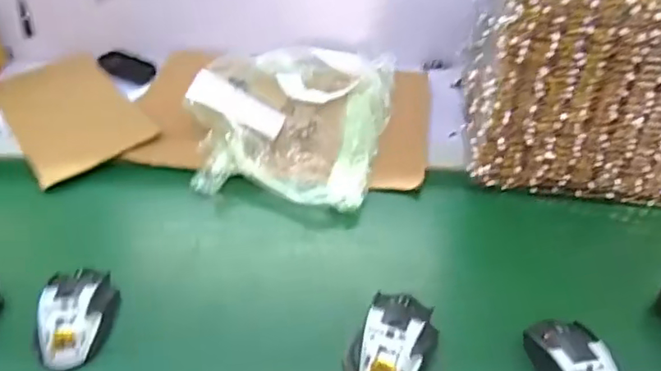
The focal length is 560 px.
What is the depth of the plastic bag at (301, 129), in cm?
80.0
